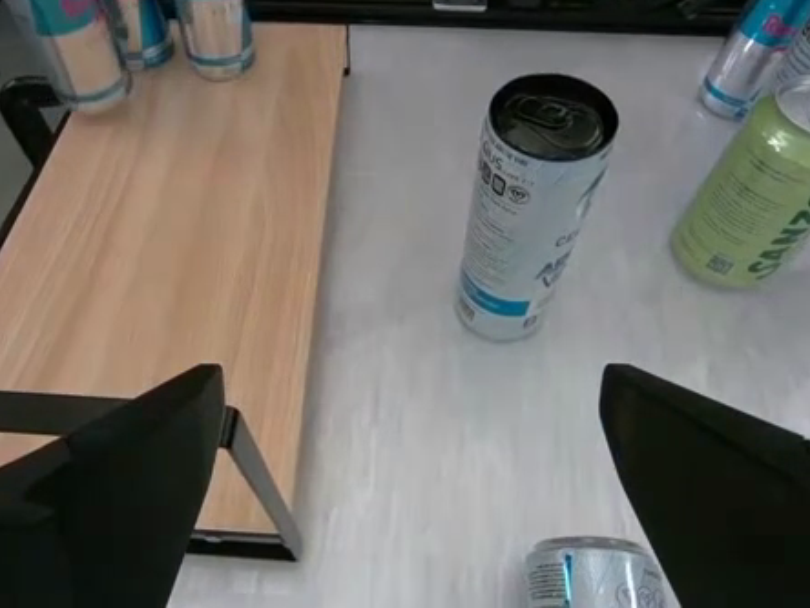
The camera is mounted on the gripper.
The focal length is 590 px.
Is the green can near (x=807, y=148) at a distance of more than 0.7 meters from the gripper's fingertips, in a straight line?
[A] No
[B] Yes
[A] No
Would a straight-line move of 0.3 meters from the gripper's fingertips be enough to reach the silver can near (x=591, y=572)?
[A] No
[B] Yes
[B] Yes
